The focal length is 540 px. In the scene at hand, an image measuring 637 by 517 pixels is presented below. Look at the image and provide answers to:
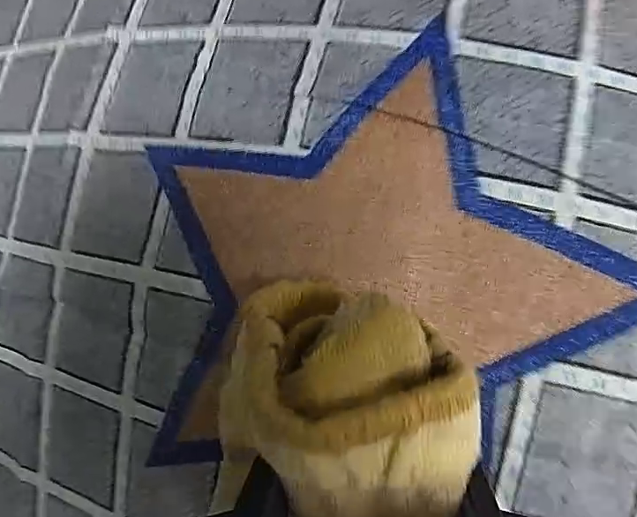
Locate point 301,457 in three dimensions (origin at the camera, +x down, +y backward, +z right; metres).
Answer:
(0.035, -0.091, -0.003)

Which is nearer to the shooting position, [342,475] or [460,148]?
[342,475]

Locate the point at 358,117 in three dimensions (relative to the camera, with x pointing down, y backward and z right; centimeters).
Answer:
(-4.1, -15.4, 1.1)

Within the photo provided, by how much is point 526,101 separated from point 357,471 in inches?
4.24

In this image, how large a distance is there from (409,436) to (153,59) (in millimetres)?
158

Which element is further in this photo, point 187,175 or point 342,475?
point 187,175

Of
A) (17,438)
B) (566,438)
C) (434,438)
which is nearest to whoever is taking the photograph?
(434,438)

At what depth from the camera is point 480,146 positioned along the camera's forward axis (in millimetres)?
141

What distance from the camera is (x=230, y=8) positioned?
174 millimetres

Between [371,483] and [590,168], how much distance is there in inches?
3.91

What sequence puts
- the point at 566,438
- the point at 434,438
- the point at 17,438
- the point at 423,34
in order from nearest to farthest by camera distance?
the point at 434,438 < the point at 566,438 < the point at 423,34 < the point at 17,438

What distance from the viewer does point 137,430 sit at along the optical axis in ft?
0.546

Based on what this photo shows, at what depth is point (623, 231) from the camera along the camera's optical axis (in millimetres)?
126

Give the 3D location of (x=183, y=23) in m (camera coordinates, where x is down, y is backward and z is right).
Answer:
(-0.085, -0.180, -0.049)

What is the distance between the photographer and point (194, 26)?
0.583 feet

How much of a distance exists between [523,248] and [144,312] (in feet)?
0.383

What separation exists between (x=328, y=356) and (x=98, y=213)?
12.0cm

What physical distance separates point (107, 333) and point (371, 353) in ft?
0.370

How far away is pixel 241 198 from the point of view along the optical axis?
162 millimetres

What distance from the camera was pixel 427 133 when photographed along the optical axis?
0.481 feet

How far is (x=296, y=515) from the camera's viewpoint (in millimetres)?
97

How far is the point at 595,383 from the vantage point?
124 mm

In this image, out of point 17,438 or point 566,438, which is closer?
point 566,438
